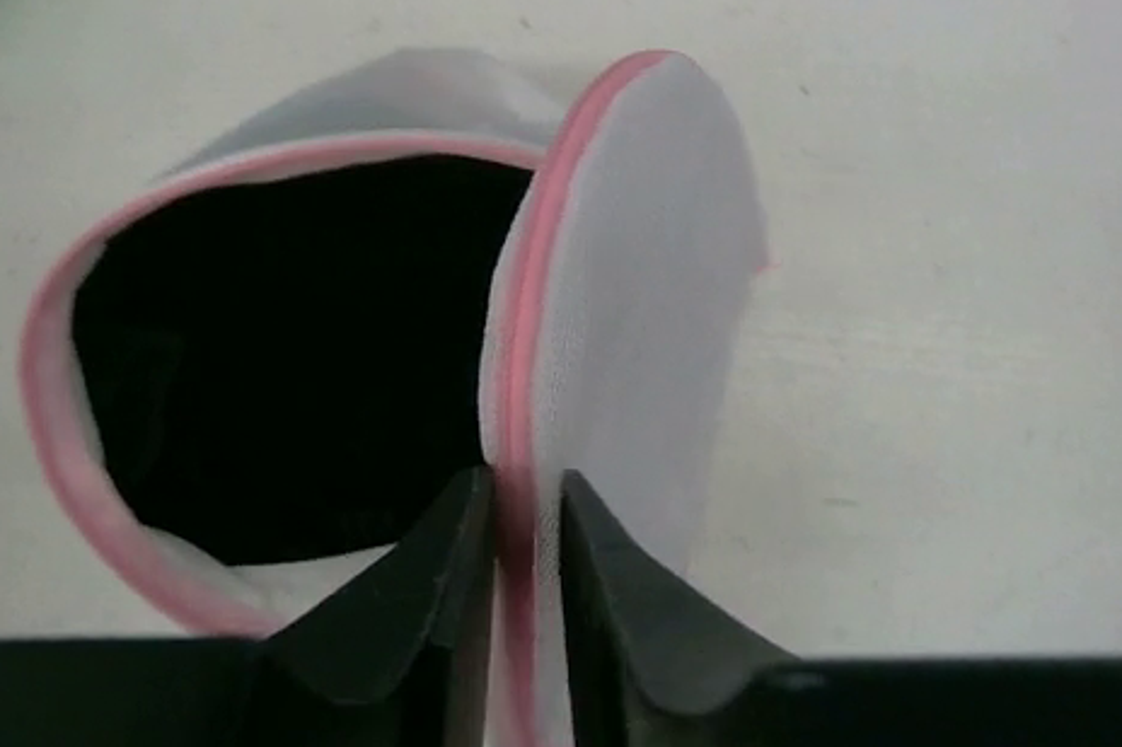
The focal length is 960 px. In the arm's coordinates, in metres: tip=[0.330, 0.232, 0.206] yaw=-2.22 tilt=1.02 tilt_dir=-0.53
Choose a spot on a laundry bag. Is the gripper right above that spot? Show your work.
Laundry bag: at (426, 271)
Where the gripper would land: (520, 472)
Gap right in the picture ≈ -0.054 m
Gap up in the picture ≈ 0.063 m
Picture right, in the arm's axes = (cos(yaw), sin(yaw)) = (cos(-2.22), sin(-2.22)) = (-0.605, -0.797)
Picture up, in the arm's axes = (-sin(yaw), cos(yaw)) = (0.797, -0.605)
Move = gap right × picture right + gap up × picture up = -0.054 × (-0.605, -0.797) + 0.063 × (0.797, -0.605) = (0.083, 0.005) m
Goal = tip + move = (0.330, 0.232) + (0.083, 0.005) = (0.413, 0.237) m
Length of the move = √(0.083² + 0.005²) = 0.083 m
Lined up (within 0.02 m)? 0.083 ≥ 0.02, so no
